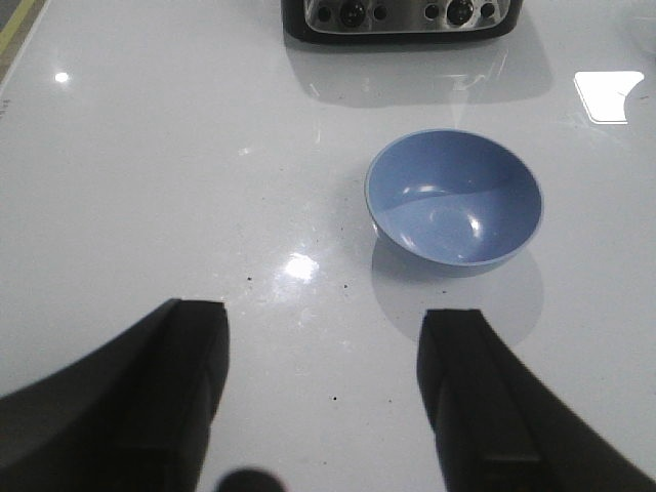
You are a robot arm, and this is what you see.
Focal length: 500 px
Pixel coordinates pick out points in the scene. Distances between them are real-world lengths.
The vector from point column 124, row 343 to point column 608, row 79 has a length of 23.3 inches.
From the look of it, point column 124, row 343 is 3.6 inches from the camera.
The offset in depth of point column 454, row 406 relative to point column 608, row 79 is -18.1 inches.
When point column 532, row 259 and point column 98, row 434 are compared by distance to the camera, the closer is point column 98, row 434.
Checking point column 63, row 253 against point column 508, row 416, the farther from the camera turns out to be point column 63, row 253.
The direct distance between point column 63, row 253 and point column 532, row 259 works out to 15.3 inches.
